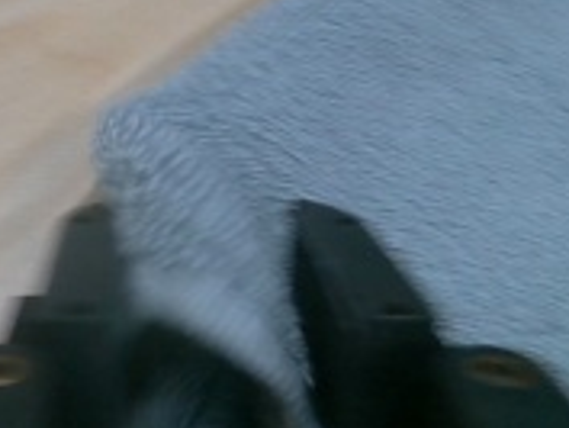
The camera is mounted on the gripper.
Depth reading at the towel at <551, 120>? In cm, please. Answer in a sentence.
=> Relative to the camera, the towel at <551, 120> sits at a depth of 17.0 cm.
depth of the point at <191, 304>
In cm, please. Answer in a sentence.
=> The camera is separated from the point at <191, 304> by 9.2 cm.
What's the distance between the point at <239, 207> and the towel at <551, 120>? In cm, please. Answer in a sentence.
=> Going straight from the point at <239, 207> to the towel at <551, 120> covers 9.0 cm.
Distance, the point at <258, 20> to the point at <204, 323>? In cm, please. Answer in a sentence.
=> From the point at <258, 20> to the point at <204, 323> it is 8.6 cm.
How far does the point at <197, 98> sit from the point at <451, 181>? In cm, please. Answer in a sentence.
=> A straight line from the point at <451, 181> to the point at <197, 98> would be 5.0 cm long.
